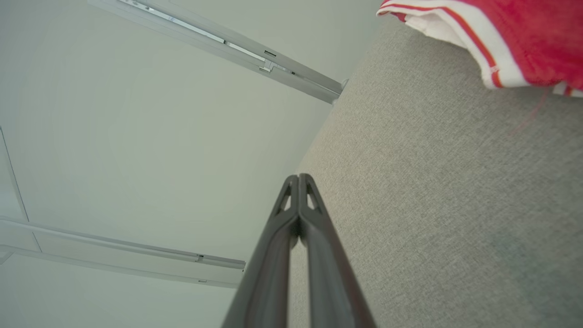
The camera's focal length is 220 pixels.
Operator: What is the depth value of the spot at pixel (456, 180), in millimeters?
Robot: 154 mm
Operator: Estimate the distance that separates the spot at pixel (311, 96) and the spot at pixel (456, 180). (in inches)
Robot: 20.7 in
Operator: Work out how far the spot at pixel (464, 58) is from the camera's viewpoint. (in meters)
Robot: 0.176 m
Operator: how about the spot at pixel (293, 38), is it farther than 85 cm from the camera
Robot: no
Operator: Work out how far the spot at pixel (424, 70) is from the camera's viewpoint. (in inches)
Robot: 8.5 in
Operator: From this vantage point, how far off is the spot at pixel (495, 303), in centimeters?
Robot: 11.7 cm
